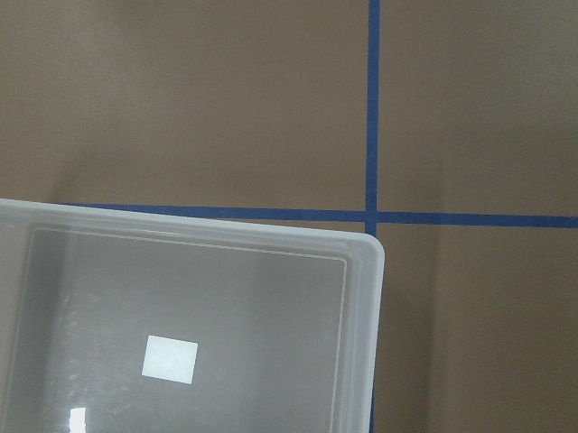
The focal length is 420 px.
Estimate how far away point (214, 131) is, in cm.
38.8
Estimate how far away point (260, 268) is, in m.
0.37
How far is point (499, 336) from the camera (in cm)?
35.5
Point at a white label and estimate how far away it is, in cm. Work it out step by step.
Position in the image: (171, 358)
Endpoints: (145, 355), (194, 363)
Span in the image = √((194 − 145)² + (363 − 355)²) = 50 px
Physical span ≈ 4.4 cm
Depth = focal length × physical span ÷ span in the image = 420 × 4.4 ÷ 50 = 37.0 cm
